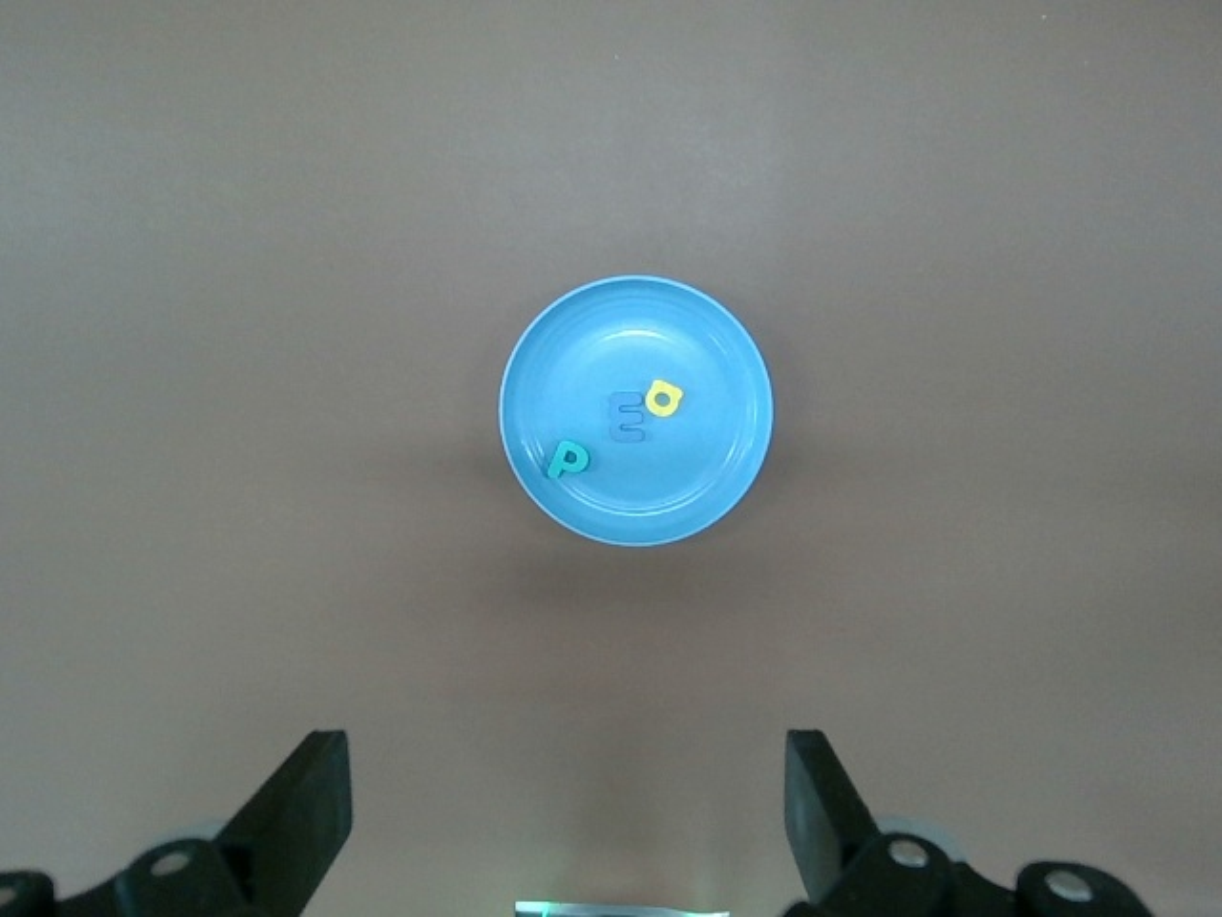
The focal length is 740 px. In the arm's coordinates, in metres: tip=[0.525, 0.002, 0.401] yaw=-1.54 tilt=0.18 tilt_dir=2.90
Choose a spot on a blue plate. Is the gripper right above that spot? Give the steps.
Blue plate: at (634, 386)
Where the gripper would land: (629, 409)
Error right in the picture ≈ 0.005 m
Error up in the picture ≈ 0.017 m
Picture right, in the arm's axes = (cos(yaw), sin(yaw)) = (cos(-1.54), sin(-1.54)) = (0.031, -1.000)
Picture up, in the arm's axes = (-sin(yaw), cos(yaw)) = (1.000, 0.031)
Move = error right × picture right + error up × picture up = 0.005 × (0.031, -1.000) + 0.017 × (1.000, 0.031) = (0.017, -0.004) m
Goal = tip + move = (0.525, 0.002) + (0.017, -0.004) = (0.542, -0.002) m
Distance to move = √(0.017² + (-0.004)²) = 0.017 m
Lined up (within 0.02 m)? 0.017 < 0.02, so yes
